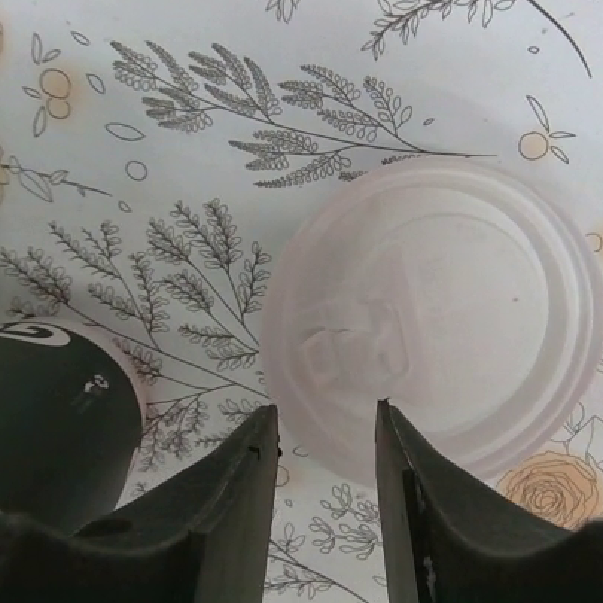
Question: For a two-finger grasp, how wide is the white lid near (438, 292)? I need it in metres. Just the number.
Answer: 0.102

